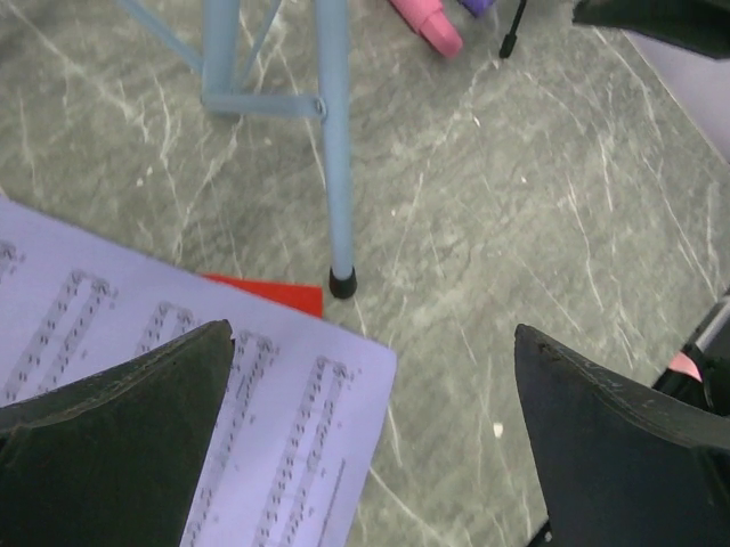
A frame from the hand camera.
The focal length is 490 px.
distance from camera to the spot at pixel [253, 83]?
Depth: 38.2 centimetres.

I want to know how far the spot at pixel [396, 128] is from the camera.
About 40.9 centimetres from the camera.

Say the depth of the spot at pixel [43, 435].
That's 7.2 centimetres.

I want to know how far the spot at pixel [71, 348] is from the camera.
The spot at pixel [71, 348] sits about 29.2 centimetres away.

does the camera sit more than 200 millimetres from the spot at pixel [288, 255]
yes

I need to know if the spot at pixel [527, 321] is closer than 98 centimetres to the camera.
yes

